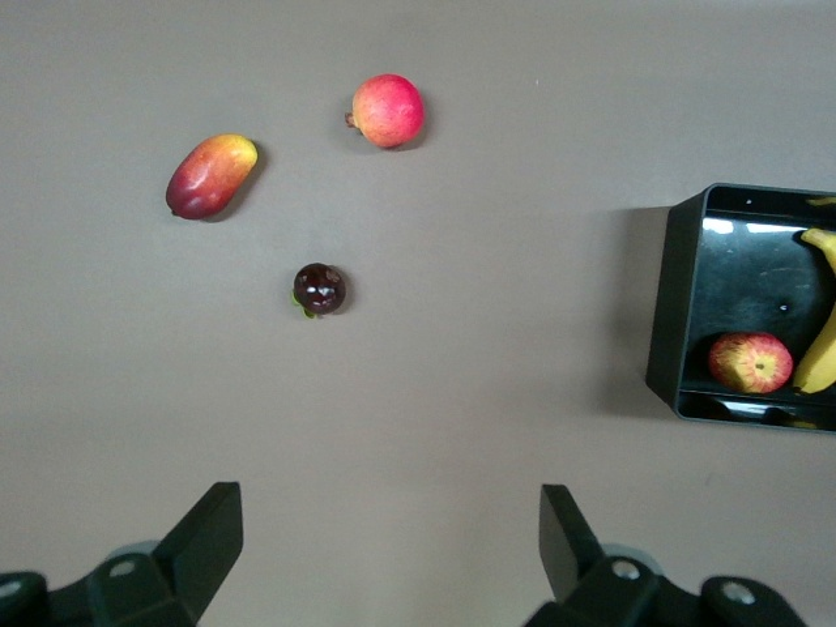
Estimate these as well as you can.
If the small dark round fruit at (318, 286) were turned to face toward the banana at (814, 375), which way would it face in the image, left or right? -> right
Would pushing the small dark round fruit at (318, 286) toward the apple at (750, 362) send it rightward in this image? -> yes
If I poke the apple on its left side, will it slide toward the centre of the photo? -> no
Which half of the picture would contain the banana, right or left, after a flip that keeps the left and right edges where they are? -> right
